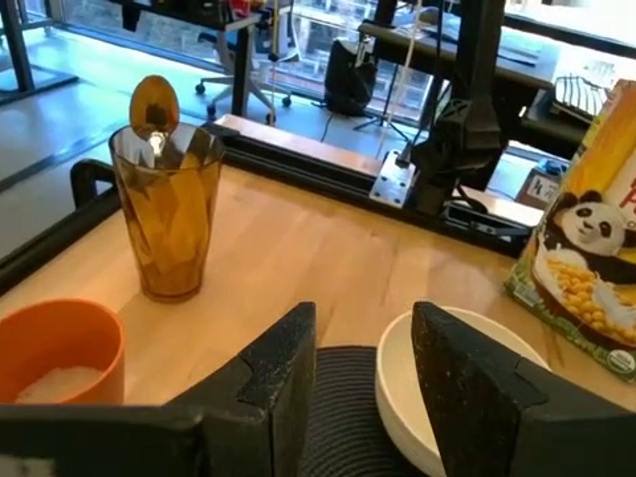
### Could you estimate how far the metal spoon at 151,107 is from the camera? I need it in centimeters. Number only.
35.4

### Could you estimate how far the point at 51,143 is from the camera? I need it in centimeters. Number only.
222.7

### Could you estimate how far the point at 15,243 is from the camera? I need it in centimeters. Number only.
159.8

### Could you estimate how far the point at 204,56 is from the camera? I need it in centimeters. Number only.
334.1

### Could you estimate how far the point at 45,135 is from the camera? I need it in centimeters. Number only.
227.6

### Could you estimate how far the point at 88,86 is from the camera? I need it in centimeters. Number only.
286.1

